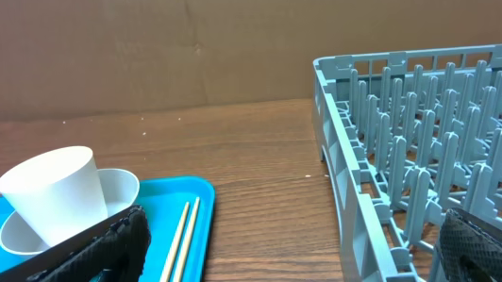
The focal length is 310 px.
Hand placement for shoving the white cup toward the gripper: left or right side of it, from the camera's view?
left
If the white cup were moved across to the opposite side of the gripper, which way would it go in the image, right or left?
right
